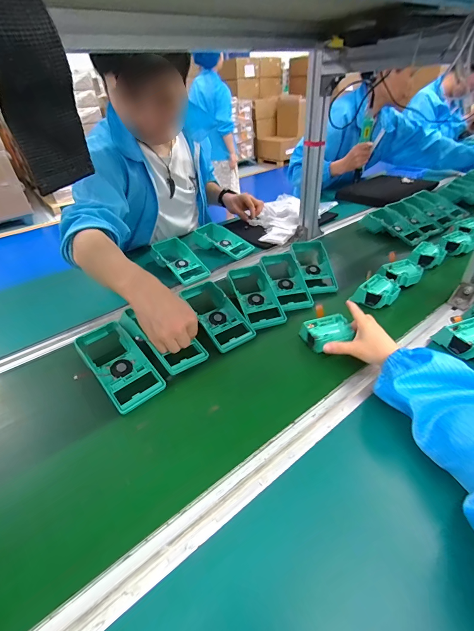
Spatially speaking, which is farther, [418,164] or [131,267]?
[418,164]

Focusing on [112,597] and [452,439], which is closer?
[112,597]

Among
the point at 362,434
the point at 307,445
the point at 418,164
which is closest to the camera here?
the point at 307,445

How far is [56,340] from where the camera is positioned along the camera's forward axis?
1.987 ft

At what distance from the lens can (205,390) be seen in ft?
1.577

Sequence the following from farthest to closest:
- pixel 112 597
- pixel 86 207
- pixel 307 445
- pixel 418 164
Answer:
1. pixel 418 164
2. pixel 86 207
3. pixel 307 445
4. pixel 112 597

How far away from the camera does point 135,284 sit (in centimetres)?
48.4

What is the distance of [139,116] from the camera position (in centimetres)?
64.3

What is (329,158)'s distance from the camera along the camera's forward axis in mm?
1235

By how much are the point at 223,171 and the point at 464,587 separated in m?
2.843

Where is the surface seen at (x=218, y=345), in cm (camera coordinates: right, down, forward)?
(-3.3, 5.4, 55.2)

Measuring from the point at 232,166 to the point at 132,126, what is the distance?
222.3cm

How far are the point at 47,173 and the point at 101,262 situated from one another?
16.47 inches

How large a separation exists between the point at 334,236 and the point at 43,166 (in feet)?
3.123

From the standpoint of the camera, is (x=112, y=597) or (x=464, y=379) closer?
(x=112, y=597)

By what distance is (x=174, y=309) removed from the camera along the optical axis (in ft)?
1.558

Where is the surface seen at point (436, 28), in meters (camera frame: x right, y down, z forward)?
(0.323, -0.467, 0.494)

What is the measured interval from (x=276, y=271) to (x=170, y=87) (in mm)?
511

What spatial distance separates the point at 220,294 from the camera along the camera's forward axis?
0.634 metres

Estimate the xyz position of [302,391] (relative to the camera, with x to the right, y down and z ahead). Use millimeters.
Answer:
(105, 123, 488)

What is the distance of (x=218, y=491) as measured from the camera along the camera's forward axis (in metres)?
0.358

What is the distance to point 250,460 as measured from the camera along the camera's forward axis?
1.269 ft

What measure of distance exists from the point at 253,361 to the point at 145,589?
1.024 feet
